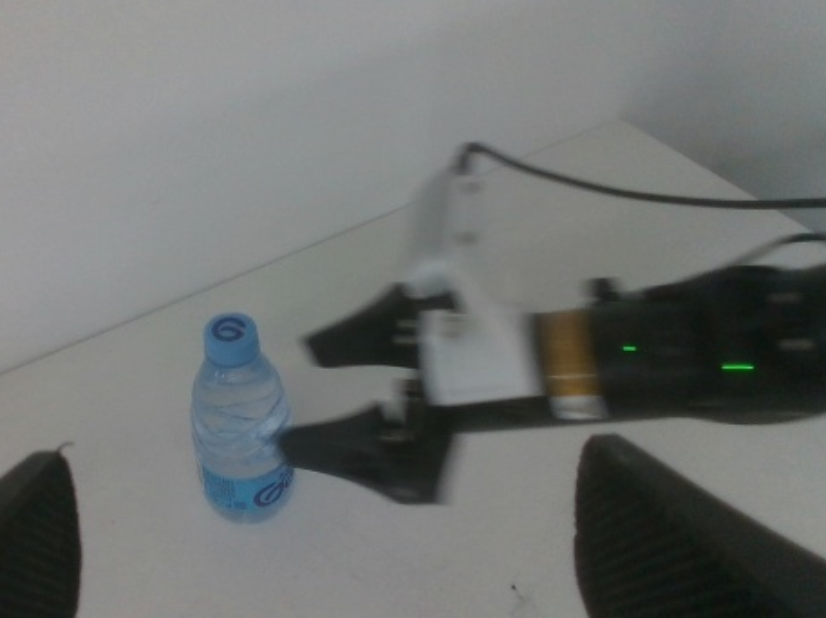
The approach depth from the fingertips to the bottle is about 32.4 cm.
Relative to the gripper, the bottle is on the left.
